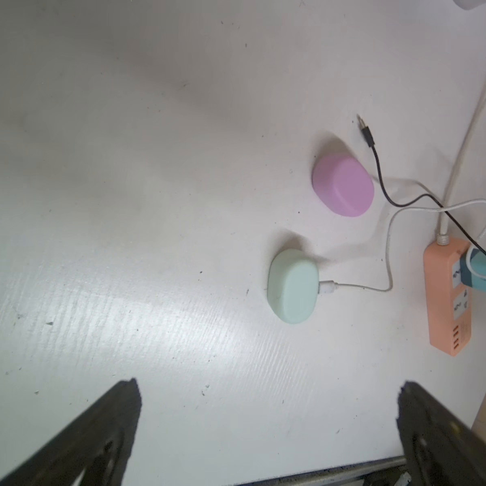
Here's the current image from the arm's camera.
Were the orange power strip dragged directly away from the gripper, would it drift right or left in this view?
(A) left
(B) right
B
Does the orange power strip fall inside the left half of the frame?
(A) yes
(B) no
B
